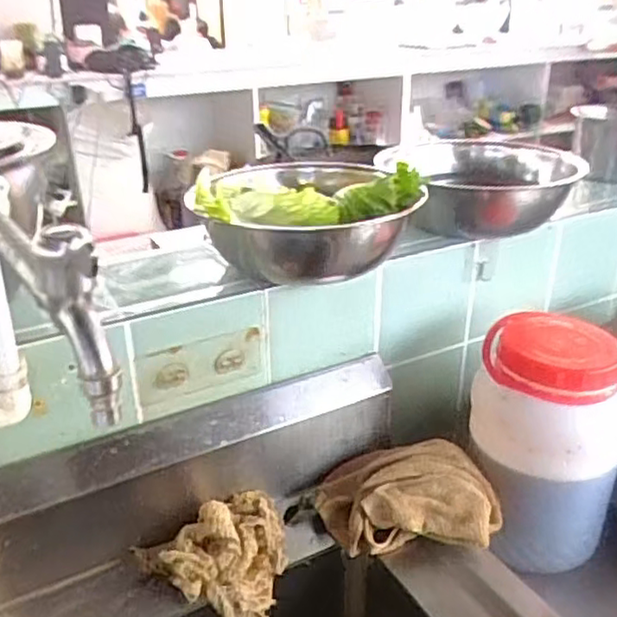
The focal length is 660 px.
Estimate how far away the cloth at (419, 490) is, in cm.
74.8
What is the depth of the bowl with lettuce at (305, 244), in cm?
74.7
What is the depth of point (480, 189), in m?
0.821
